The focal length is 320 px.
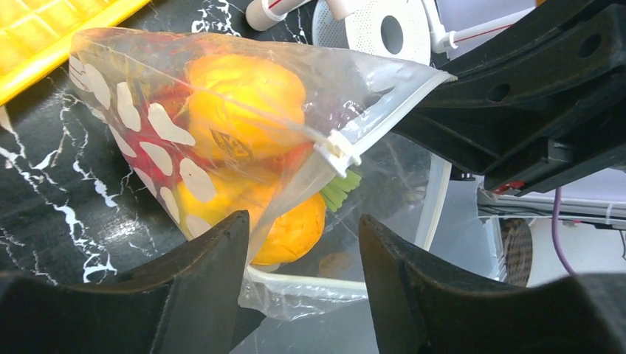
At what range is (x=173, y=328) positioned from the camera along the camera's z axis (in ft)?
0.218

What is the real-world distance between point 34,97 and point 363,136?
0.959ft

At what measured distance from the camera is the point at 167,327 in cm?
6.4

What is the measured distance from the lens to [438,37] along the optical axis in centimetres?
53.4

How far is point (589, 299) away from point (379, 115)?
0.103 metres

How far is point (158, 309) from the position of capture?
6.0cm

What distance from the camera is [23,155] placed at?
26.1 cm

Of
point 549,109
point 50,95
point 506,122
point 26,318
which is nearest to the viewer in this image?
point 26,318

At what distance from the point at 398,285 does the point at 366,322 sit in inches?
20.46

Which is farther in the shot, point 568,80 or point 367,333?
point 367,333

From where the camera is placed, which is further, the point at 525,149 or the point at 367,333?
the point at 367,333

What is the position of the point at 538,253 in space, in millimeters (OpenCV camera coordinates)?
(1066, 337, 1453)

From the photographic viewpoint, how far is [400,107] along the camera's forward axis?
0.442ft

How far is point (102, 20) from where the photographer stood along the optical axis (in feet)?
0.787

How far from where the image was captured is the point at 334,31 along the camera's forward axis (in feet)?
1.397

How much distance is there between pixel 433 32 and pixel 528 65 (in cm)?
48.0

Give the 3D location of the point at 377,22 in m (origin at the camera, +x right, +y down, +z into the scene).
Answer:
(0.097, -0.217, 0.437)
